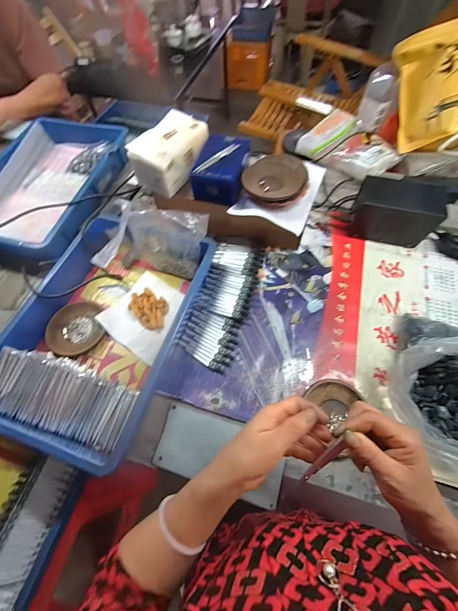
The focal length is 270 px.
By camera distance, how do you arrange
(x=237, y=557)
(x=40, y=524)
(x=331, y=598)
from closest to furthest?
(x=331, y=598) < (x=237, y=557) < (x=40, y=524)

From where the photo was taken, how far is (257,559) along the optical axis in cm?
25.2

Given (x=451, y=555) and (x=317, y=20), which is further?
(x=317, y=20)

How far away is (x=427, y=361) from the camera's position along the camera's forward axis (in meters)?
0.43

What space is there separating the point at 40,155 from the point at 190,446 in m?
0.88

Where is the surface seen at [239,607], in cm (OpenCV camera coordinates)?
(0.8, 24.3, 21.9)

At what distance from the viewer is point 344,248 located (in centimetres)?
61.8

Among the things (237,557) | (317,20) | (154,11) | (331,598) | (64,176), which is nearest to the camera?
(331,598)

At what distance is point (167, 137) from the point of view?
0.53 metres

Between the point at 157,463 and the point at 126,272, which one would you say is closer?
the point at 157,463

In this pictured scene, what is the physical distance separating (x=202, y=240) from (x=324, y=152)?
464 mm

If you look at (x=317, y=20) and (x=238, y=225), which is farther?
(x=317, y=20)

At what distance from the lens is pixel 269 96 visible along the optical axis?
133.3cm

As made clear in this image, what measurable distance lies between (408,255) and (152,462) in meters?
0.65

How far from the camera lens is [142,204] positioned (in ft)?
2.33

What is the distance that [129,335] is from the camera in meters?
0.53

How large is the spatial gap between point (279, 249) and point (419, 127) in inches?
18.23

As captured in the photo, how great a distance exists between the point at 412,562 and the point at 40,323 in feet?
2.03

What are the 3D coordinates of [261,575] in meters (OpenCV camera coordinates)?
(0.028, 0.236, 0.237)

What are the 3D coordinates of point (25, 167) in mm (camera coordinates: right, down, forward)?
(-552, -377, 739)

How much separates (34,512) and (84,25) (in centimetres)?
250.3

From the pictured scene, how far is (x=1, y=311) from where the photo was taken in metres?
0.56

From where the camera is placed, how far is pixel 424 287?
56.5cm
